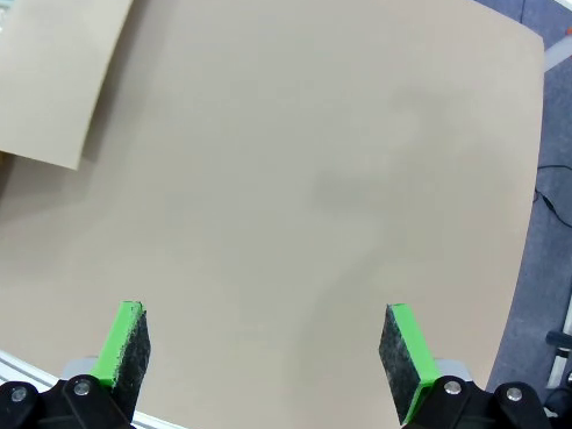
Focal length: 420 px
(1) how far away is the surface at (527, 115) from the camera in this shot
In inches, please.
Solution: 18
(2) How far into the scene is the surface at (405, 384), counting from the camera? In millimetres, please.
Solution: 110
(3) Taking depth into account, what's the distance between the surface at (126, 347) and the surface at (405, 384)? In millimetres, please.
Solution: 84
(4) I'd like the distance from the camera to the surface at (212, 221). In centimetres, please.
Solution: 43
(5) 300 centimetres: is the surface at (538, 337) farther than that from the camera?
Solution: nope
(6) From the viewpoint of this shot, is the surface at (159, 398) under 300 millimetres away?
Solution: nope
